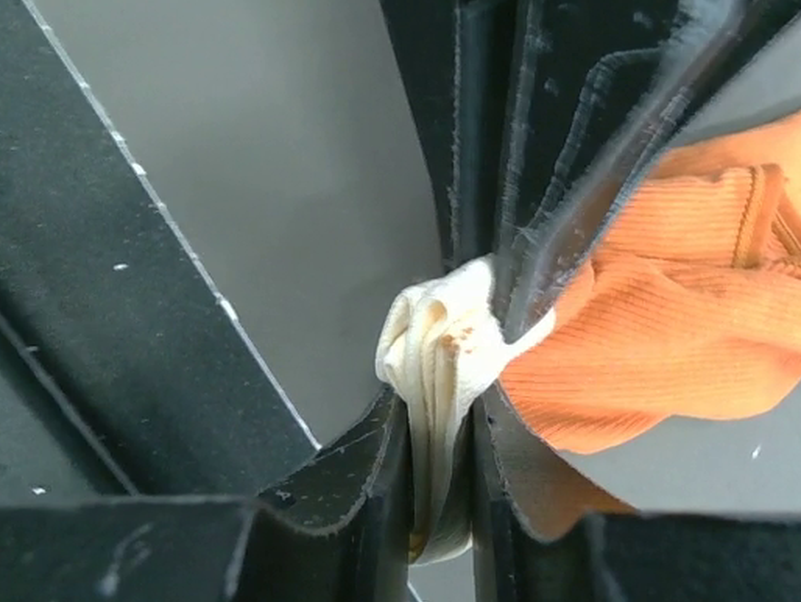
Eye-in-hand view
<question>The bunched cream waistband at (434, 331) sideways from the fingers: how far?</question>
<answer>0.1 centimetres to the left</answer>
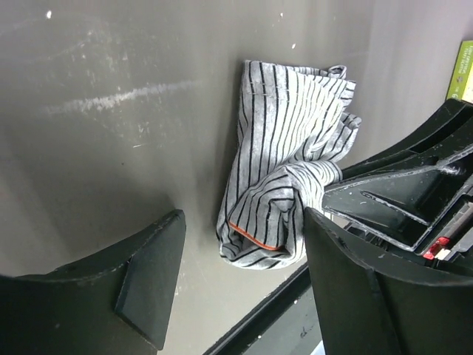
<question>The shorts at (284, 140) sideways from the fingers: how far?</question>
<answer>2.3 centimetres to the right</answer>
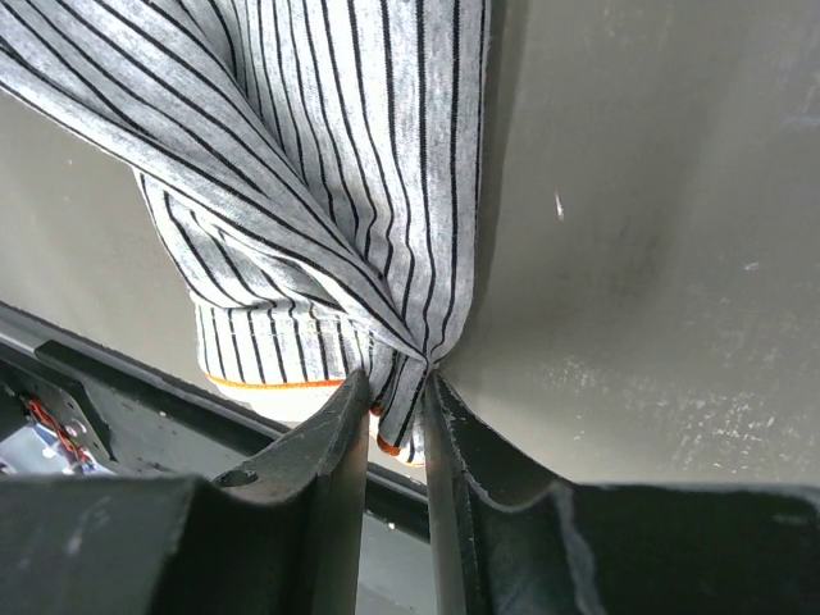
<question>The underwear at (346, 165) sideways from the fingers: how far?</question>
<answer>1.1 centimetres to the left</answer>
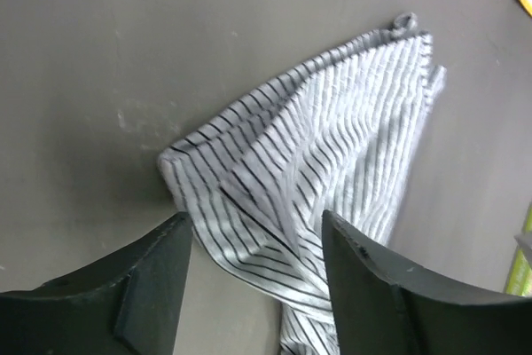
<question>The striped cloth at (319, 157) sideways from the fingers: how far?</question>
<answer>3.5 centimetres to the right</answer>
